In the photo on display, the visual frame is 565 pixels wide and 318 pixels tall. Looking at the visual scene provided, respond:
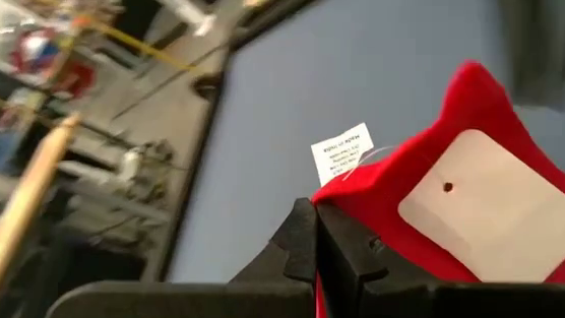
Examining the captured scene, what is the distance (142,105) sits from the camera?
3924mm

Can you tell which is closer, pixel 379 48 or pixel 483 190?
pixel 483 190

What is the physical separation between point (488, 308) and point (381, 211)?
0.076 m

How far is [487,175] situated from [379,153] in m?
0.183

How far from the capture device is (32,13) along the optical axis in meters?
3.035

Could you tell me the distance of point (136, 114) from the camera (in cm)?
391.4

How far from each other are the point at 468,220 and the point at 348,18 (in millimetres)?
365

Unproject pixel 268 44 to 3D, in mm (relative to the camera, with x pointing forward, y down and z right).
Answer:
(537, -187, -22)

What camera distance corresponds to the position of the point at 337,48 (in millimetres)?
402

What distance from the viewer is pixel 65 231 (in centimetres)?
225.5

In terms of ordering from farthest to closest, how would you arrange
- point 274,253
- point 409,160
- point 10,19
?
point 10,19 → point 409,160 → point 274,253

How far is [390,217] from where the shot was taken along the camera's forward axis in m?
0.111

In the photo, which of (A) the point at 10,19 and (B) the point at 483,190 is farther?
(A) the point at 10,19

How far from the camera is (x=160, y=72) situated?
13.567ft

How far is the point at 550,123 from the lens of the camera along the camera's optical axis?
0.208 metres

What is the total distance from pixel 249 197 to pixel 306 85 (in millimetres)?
156

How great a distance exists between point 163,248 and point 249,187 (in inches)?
6.21

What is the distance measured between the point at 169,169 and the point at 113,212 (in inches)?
21.26

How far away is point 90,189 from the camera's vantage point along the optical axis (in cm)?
190.4

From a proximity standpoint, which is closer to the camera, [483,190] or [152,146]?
[483,190]

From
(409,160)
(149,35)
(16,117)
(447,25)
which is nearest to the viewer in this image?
(409,160)

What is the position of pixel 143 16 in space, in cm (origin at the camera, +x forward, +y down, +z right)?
(458.3, -197.8, -192.6)

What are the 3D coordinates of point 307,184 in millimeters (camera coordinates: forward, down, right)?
(341, 26, 26)
